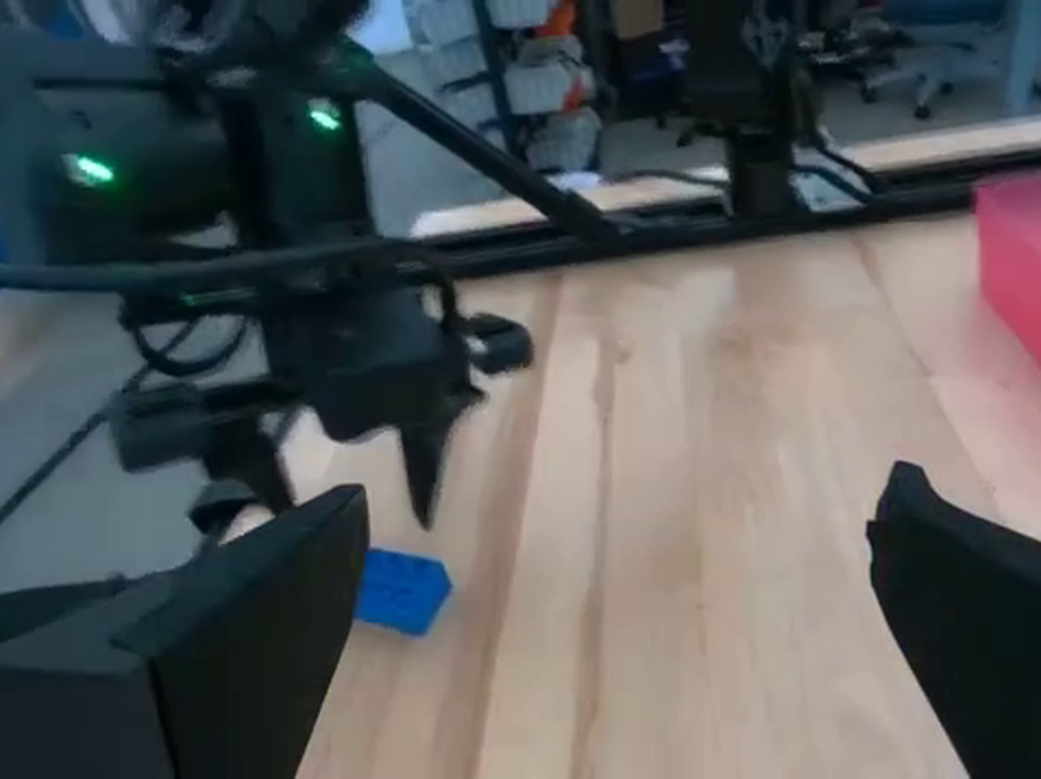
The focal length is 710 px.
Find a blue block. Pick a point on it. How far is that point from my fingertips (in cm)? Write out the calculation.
Where the fingertips would meet: at (613, 511), depth ~ 10.9 cm
Blue block: at (406, 584), depth ~ 33.4 cm
Ahead = object depth - fingertip depth = 33.4 - 10.9 = 22.5 cm
Right of the fingertips ~ -7.6 cm
Down from the fingertips ~ 7.3 cm
Straight-line distance = sqrt(ahead**2 + right**2 + down**2) = sqrt(22.5**2 + (-7.6)**2 + 7.3**2) = 24.8 cm
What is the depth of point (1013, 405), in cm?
36.9
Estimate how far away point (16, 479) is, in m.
2.147
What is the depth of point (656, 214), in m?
0.611
